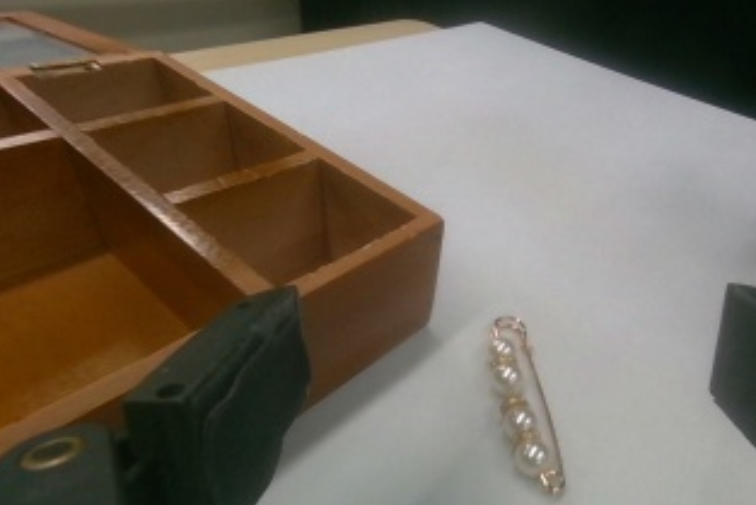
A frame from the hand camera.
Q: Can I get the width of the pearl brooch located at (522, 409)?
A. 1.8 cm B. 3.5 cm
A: A
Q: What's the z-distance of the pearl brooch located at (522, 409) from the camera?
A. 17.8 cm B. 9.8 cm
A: A
